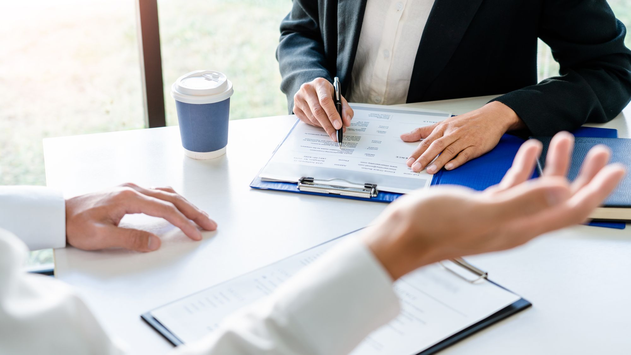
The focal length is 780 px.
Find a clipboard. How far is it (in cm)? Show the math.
Location: (446, 343)
Endpoints: (143, 314), (528, 302)
Span in pixels = √((528 - 143)² + (314 - 302)²) = 385 px
Actual span ≈ 34.9 cm
Distance = focal length · actual span / span in pixels = 780 · 34.9 / 385 = 70.7 cm
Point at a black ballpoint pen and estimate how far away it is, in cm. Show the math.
Location: (338, 107)
Endpoints: (336, 76), (340, 148)
Span in pixels = √((340 - 336)² + (148 - 76)²) = 72 px
Actual span ≈ 9.7 cm
Distance = focal length · actual span / span in pixels = 780 · 9.7 / 72 = 105.1 cm
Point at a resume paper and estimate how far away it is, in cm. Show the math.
Location: (400, 335)
Endpoints: (150, 312), (516, 300)
Span in pixels = √((516 - 150)² + (312 - 300)²) = 366 px
Actual span ≈ 33.6 cm
Distance = focal length · actual span / span in pixels = 780 · 33.6 / 366 = 71.6 cm
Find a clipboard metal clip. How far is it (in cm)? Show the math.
Location: (337, 187)
Endpoints: (297, 183), (378, 191)
Span in pixels = √((378 - 297)² + (191 - 183)²) = 81 px
Actual span ≈ 9.2 cm
Distance = focal length · actual span / span in pixels = 780 · 9.2 / 81 = 88.6 cm
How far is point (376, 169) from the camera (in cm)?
93.3
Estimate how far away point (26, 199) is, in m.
0.803
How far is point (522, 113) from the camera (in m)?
1.011
